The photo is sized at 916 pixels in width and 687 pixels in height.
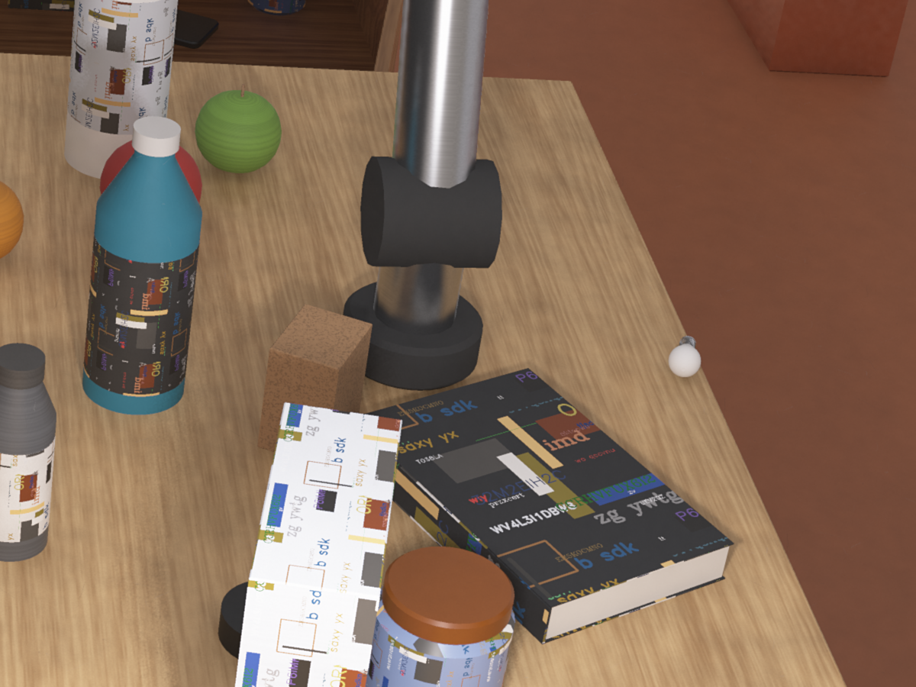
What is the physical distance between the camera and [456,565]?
1.440 m

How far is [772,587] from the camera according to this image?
64.97 inches

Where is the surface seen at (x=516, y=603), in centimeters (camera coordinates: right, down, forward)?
(3.6, 15.9, 158.0)

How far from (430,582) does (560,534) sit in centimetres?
20.9

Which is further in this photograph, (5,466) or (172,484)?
(172,484)

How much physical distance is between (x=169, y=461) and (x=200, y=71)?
562 millimetres

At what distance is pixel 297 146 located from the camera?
6.751 feet

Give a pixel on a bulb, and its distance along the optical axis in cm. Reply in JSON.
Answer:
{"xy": [685, 358], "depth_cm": 183.4}

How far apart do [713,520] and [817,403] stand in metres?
1.834

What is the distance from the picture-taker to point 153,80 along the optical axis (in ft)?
6.352

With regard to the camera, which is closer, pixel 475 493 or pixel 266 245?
pixel 475 493

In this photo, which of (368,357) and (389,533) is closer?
(389,533)

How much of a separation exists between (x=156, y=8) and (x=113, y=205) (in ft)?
0.998

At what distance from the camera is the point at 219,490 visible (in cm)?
165.3

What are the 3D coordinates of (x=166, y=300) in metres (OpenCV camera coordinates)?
(-0.189, -0.028, 1.668)

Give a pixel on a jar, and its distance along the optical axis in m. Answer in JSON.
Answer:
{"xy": [442, 621], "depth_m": 1.396}

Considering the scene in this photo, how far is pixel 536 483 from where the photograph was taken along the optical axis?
165.9 cm

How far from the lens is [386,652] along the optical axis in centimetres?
141.8

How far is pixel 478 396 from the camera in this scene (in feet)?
5.695
